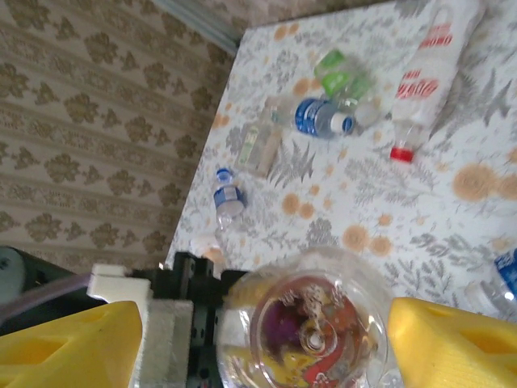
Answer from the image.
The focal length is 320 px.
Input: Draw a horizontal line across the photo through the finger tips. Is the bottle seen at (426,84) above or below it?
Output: above
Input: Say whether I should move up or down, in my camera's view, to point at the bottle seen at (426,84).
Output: up
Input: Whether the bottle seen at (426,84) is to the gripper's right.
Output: yes
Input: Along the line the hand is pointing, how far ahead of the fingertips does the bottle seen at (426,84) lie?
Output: approx. 14.0 inches
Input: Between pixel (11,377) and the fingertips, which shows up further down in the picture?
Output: pixel (11,377)
